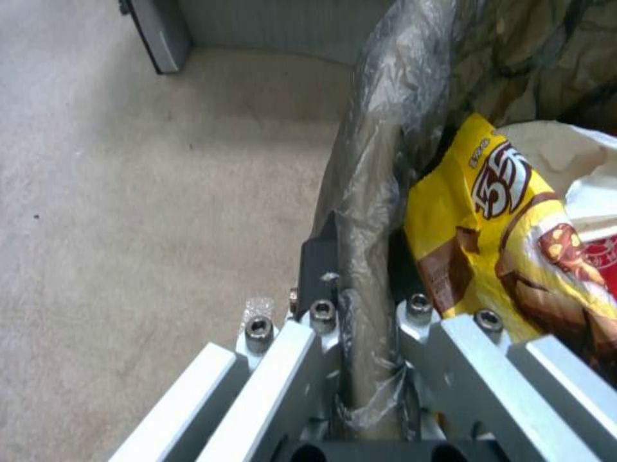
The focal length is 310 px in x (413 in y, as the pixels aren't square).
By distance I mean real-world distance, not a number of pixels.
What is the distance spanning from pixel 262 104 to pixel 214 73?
15.9cm

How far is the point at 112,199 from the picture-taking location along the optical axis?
61.6 cm

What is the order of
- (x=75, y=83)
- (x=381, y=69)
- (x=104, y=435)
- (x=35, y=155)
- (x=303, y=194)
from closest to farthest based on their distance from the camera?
(x=381, y=69)
(x=104, y=435)
(x=303, y=194)
(x=35, y=155)
(x=75, y=83)

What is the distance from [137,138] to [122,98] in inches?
5.30

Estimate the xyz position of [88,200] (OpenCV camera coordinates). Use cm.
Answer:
(-43.5, -5.1, 62.0)

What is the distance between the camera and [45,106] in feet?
2.515

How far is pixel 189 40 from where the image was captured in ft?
2.545

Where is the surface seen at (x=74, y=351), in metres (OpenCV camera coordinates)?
(-0.369, 0.140, 0.494)

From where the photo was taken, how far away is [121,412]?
17.78 inches

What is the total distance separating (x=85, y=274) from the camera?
54.9 cm

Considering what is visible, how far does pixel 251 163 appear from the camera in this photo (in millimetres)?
624

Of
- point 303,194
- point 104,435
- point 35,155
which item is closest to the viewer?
point 104,435

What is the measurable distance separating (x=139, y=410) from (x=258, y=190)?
1.081 feet

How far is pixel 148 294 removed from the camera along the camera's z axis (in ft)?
1.721

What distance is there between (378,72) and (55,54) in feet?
3.570

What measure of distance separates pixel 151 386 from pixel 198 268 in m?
0.153

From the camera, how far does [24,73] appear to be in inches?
32.95

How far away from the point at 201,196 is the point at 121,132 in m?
0.263

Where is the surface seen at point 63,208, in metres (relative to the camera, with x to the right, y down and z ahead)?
(-0.484, -0.039, 0.618)

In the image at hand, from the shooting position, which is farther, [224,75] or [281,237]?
[224,75]

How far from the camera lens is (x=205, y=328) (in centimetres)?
49.2

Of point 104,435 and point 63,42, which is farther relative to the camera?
point 63,42
